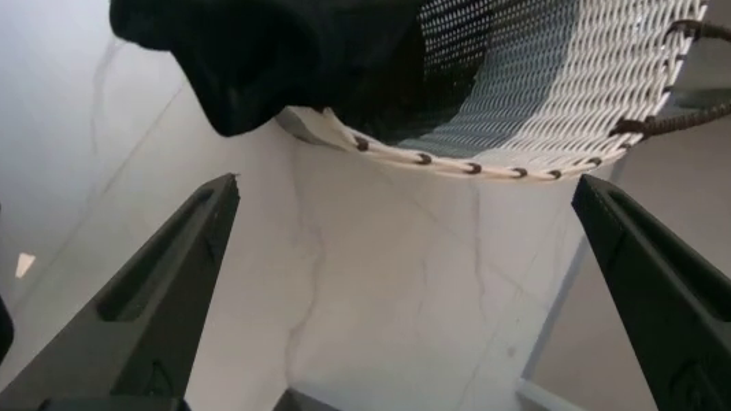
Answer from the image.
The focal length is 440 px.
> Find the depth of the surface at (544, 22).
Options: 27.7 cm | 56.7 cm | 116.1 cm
56.7 cm
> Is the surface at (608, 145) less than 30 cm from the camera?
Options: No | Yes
No
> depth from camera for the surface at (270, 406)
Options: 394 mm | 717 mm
717 mm
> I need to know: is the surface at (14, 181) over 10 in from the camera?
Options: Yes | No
Yes
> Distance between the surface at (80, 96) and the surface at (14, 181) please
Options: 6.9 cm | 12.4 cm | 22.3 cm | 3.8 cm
12.4 cm
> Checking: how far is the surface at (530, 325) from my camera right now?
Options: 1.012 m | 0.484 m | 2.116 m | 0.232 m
1.012 m
